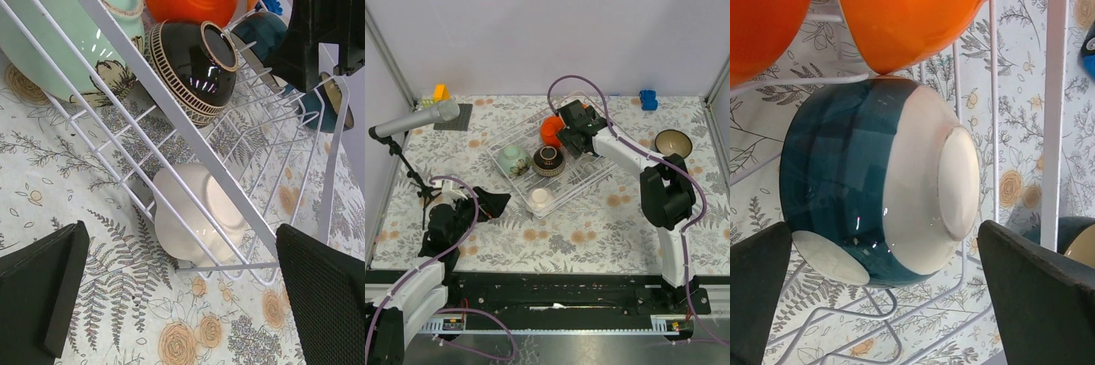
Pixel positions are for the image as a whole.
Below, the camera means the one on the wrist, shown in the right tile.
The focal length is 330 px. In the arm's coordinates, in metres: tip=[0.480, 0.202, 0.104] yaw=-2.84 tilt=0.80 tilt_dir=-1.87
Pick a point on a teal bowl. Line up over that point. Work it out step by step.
Teal bowl: pixel (856, 168)
Going straight down, the gripper lands at: (883, 226)
Gap right in the image ≈ -0.017 m
Gap up in the image ≈ 0.030 m
Image right, in the arm's axes = (cos(yaw), sin(yaw)) = (cos(-2.84), sin(-2.84)) = (-0.955, -0.297)
Image up, in the arm's axes = (-sin(yaw), cos(yaw)) = (0.297, -0.955)
Move = gap right × image right + gap up × image up = -0.017 × (-0.955, -0.297) + 0.030 × (0.297, -0.955) = (0.025, -0.024) m
Target = tip + move = (0.480, 0.202) + (0.025, -0.024) = (0.505, 0.178) m
Length of the move = √(0.025² + (-0.024)²) = 0.035 m
Lined up to begin with (within 0.02 m)? 0.035 ≥ 0.02, so no
